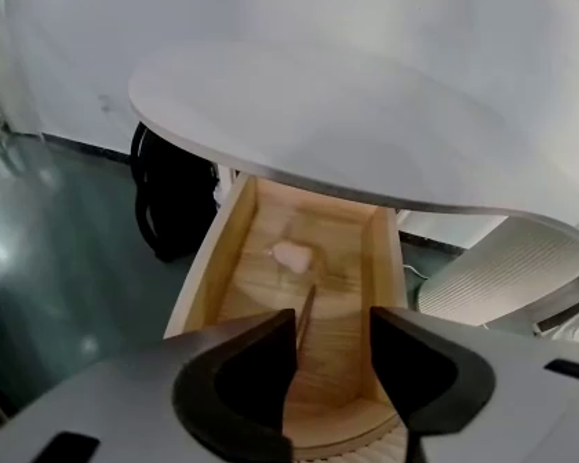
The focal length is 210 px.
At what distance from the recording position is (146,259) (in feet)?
2.461

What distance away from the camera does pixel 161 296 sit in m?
0.664

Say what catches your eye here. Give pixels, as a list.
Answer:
- open drawer (211,269)

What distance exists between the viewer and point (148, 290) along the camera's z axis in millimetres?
673

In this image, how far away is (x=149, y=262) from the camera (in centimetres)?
74.4
